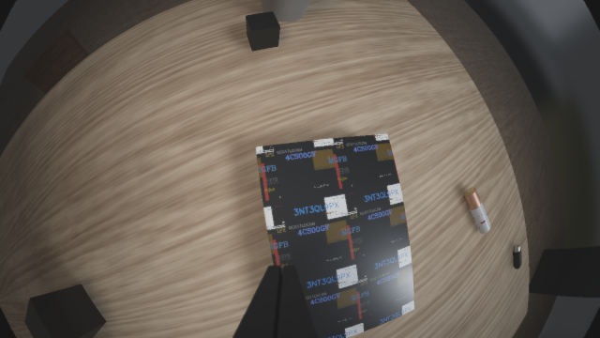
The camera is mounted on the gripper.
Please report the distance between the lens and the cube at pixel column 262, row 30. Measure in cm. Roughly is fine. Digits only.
19
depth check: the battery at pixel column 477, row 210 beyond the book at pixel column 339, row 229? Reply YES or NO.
YES
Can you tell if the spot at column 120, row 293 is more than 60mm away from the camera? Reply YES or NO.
YES
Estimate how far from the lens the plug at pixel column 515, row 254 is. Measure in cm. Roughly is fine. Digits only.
21
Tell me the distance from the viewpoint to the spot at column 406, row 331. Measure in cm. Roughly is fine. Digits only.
17
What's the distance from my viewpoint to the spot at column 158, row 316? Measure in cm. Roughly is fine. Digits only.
14
